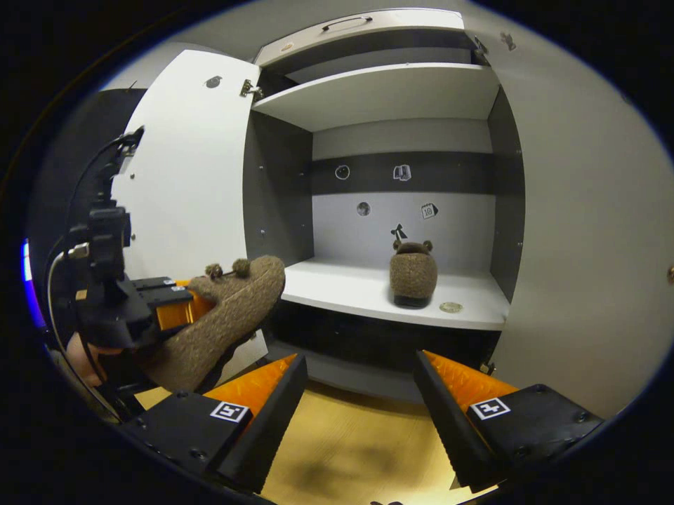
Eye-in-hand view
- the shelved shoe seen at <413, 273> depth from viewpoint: 29.0 cm.
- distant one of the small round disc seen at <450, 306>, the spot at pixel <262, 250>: The spot at pixel <262, 250>.
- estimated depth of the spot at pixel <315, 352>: 47.7 cm.
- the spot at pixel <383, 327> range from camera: 57.7 cm.
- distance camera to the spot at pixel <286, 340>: 52.5 cm.
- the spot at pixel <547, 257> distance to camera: 13.6 cm.
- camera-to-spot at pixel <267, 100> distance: 36.6 cm.
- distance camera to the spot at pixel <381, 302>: 33.8 cm.
